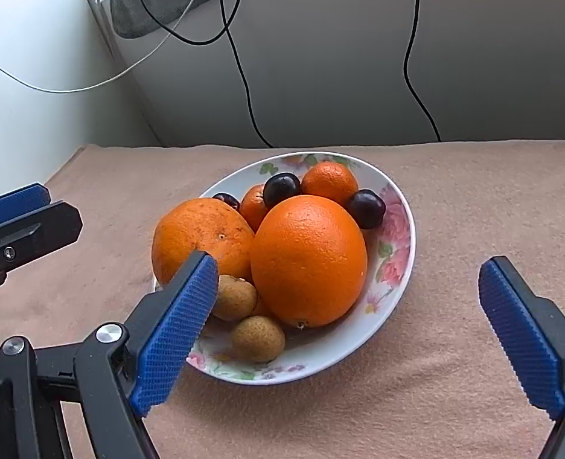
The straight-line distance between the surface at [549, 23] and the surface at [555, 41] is 2.3 cm.
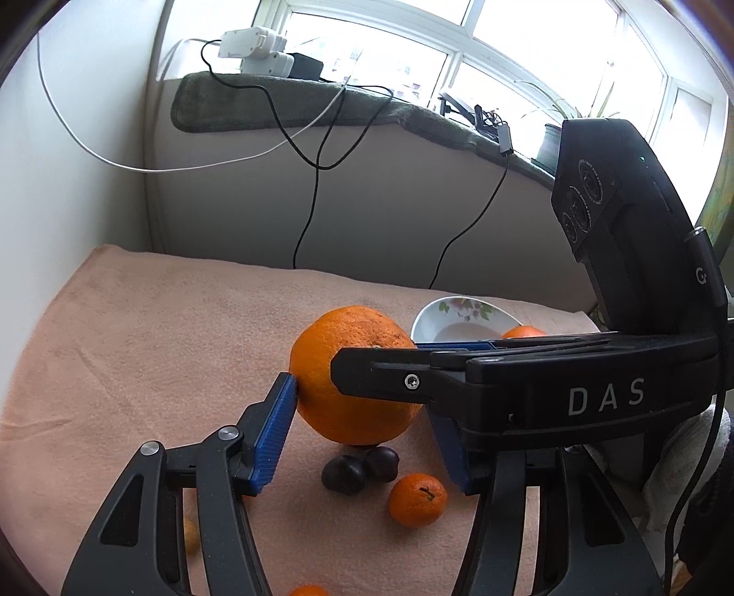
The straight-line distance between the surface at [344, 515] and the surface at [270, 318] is 16.8 cm.
